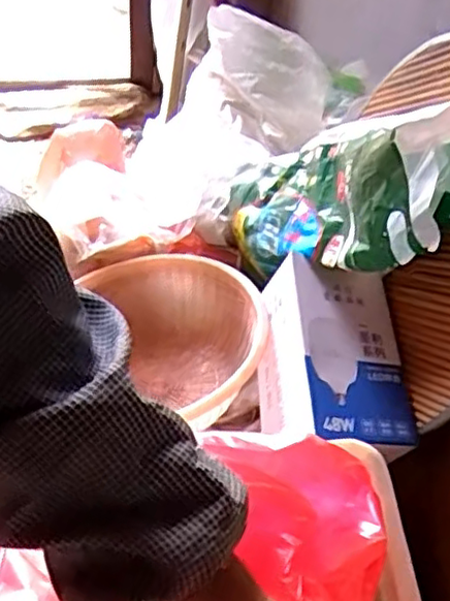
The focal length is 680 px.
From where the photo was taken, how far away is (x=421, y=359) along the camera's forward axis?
2.485 feet

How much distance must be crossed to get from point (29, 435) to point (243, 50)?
0.91 meters

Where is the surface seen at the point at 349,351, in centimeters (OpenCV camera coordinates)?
(14.0, 5.8, 75.9)

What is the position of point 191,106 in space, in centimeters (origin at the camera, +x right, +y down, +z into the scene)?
(-6.2, -35.4, 127.1)

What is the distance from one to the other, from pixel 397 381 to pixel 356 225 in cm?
18.4

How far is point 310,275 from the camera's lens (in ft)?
2.60

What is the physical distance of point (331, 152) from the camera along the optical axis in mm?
826

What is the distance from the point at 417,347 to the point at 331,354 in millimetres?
104

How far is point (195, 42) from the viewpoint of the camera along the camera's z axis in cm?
149.6

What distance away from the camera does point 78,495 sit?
10.84 inches

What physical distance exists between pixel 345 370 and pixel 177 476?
0.48 meters

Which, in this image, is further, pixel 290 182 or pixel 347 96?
pixel 347 96

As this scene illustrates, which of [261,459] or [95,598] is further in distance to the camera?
[261,459]

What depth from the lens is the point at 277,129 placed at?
103.3cm

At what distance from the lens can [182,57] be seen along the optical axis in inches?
61.26

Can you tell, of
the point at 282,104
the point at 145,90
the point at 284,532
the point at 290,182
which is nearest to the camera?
the point at 284,532

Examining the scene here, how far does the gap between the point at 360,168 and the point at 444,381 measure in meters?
0.24

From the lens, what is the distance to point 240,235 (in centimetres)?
94.5

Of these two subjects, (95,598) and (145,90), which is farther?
(145,90)

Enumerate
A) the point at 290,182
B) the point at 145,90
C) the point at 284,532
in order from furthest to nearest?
the point at 145,90 > the point at 290,182 > the point at 284,532

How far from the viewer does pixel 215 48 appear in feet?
3.71

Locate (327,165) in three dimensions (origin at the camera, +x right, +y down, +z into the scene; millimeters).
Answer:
(121, -159, 815)

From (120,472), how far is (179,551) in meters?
0.04
